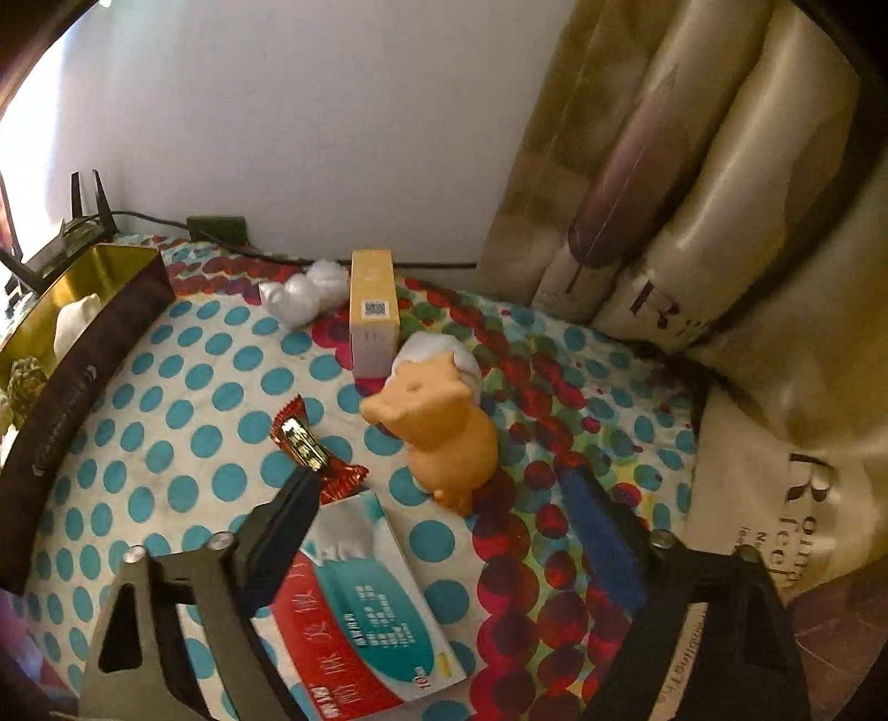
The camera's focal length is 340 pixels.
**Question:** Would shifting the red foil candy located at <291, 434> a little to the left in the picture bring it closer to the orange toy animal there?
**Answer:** No

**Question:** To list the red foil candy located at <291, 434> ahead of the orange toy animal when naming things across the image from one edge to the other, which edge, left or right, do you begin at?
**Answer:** Left

